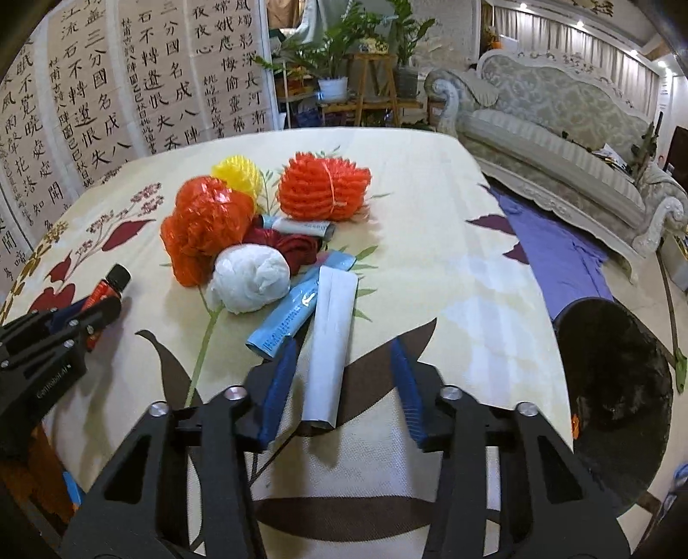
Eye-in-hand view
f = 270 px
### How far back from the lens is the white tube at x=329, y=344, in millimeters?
122 mm

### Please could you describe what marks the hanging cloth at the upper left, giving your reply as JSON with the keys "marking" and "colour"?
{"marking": "columns of Chinese characters", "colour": "black"}

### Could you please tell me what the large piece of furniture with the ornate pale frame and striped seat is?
A sofa

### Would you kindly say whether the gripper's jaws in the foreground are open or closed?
Open

